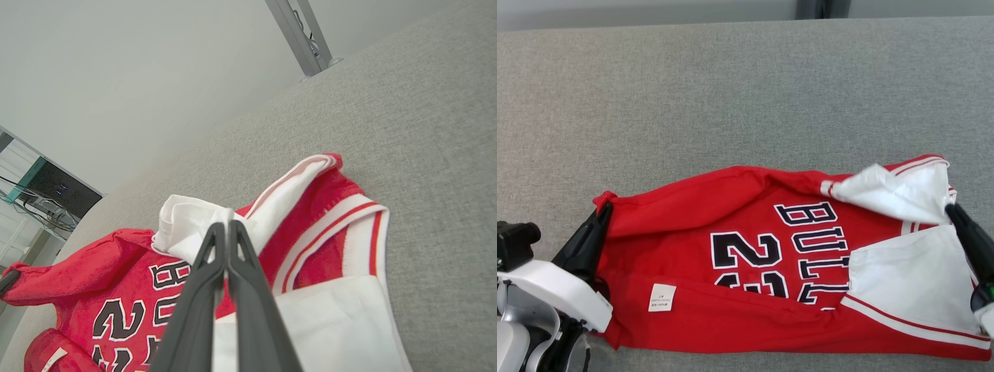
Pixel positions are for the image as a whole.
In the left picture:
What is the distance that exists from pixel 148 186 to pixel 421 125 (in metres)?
0.40

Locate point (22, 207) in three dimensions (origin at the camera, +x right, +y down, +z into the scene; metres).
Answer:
(-1.376, 0.122, 1.401)

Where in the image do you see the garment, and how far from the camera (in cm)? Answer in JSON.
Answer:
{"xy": [125, 279], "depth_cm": 26.7}

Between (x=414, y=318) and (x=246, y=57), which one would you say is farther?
(x=246, y=57)

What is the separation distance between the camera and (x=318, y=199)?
0.605ft

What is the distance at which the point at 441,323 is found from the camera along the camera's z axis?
11.6cm

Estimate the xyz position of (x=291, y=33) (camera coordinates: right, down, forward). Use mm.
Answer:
(89, -327, 583)

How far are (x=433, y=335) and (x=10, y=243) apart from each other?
267.1 cm

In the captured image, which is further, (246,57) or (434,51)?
(246,57)

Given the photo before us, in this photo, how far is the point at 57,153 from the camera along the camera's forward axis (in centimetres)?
96.0

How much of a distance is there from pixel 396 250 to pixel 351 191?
0.05 meters

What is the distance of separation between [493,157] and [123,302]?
0.32 metres

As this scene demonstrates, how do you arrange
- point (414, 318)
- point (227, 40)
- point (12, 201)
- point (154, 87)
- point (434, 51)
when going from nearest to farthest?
point (414, 318), point (434, 51), point (227, 40), point (154, 87), point (12, 201)

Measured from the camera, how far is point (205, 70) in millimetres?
659

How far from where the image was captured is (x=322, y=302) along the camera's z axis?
136mm

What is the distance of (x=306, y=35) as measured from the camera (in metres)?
0.59

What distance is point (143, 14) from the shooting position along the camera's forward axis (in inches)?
22.83

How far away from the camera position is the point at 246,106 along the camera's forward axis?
2.340ft
